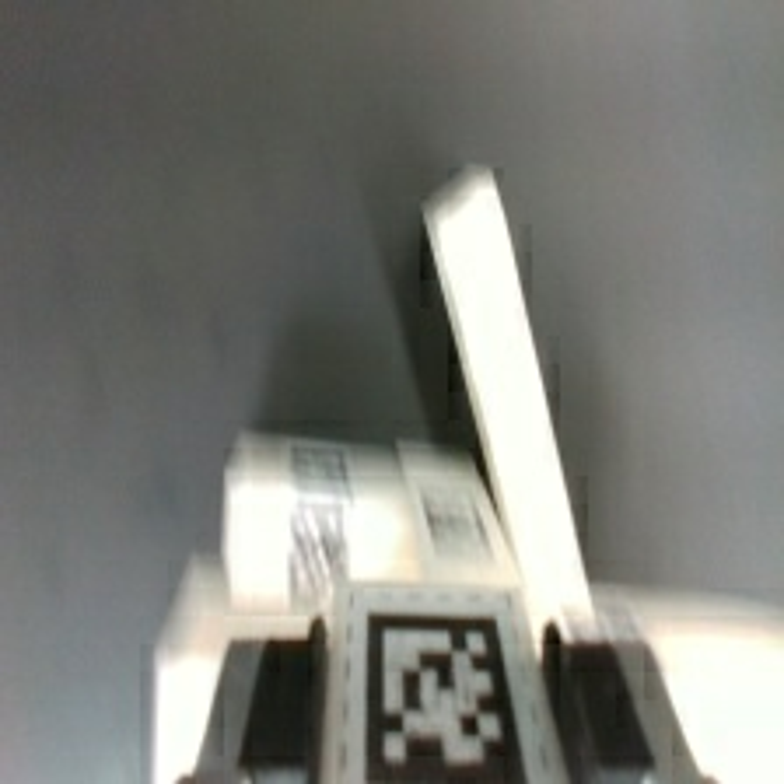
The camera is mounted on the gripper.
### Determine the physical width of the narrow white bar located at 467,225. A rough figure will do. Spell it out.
twenty-three millimetres

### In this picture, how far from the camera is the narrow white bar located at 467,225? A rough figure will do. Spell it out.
one hundred seventy-four millimetres

